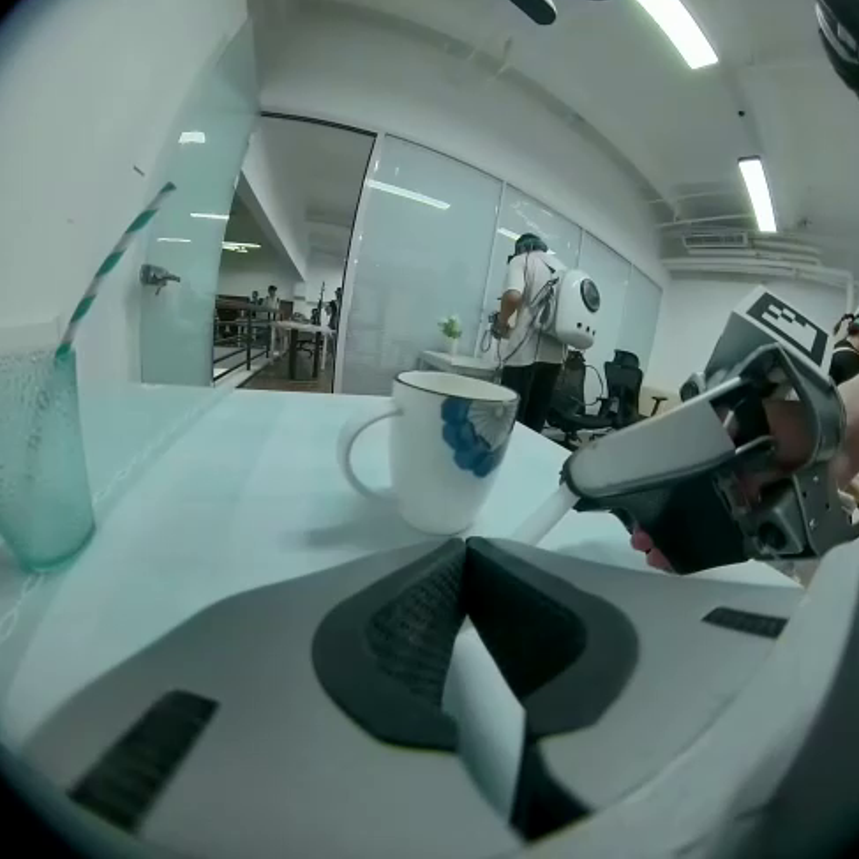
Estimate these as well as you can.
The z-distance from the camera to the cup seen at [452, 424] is 13 centimeters.
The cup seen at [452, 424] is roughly 8 centimeters across.
